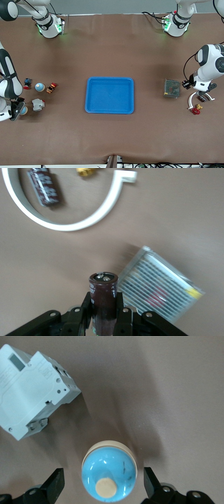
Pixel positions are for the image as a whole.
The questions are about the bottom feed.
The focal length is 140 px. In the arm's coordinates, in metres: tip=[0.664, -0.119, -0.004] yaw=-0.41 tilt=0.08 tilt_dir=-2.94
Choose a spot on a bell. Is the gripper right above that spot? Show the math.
Bell: at (109, 474)
Where the gripper would land: (103, 469)
Error right in the picture ≈ 0.010 m
Error up in the picture ≈ 0.016 m (measured parallel to the ground, though from here the point appears below the landing spot)
Picture right, in the arm's axes = (cos(yaw), sin(yaw)) = (cos(-0.41), sin(-0.41)) = (0.917, -0.399)
Picture up, in the arm's axes = (-sin(yaw), cos(yaw)) = (0.399, 0.917)
Move = error right × picture right + error up × picture up = 0.010 × (0.917, -0.399) + 0.016 × (0.399, 0.917) = (0.016, 0.011) m
New position = tip + move = (0.664, -0.119) + (0.016, 0.011) = (0.680, -0.108) m
Length of the move = √(0.016² + 0.011²) = 0.019 m
Lined up (within 0.02 m)? 0.019 < 0.02, so yes
